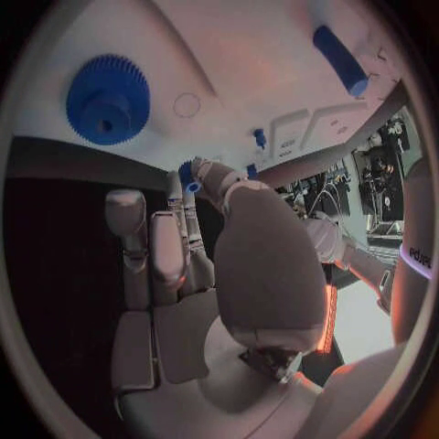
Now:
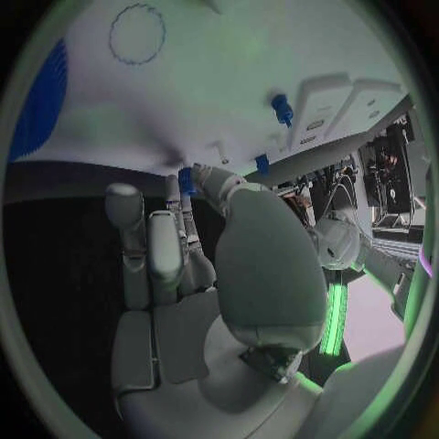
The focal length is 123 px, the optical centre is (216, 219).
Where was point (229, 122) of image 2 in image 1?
[226, 144]
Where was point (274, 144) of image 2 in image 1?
[259, 157]
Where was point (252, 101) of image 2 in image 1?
[241, 134]
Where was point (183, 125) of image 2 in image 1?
[199, 145]
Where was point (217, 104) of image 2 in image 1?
[220, 136]
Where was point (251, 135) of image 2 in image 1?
[241, 152]
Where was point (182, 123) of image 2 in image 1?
[199, 144]
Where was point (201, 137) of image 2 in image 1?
[209, 152]
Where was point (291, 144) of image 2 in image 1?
[272, 156]
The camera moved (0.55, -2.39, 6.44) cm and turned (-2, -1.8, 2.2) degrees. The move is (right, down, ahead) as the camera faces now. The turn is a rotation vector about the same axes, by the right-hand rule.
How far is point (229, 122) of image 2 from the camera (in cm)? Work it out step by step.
Match in image 1: (226, 144)
Lens distortion: too large to triangulate
Estimated depth: about 9.2 cm
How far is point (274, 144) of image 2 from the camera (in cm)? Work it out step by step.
Match in image 1: (259, 157)
Lens distortion: too large to triangulate
Estimated depth: about 15.0 cm
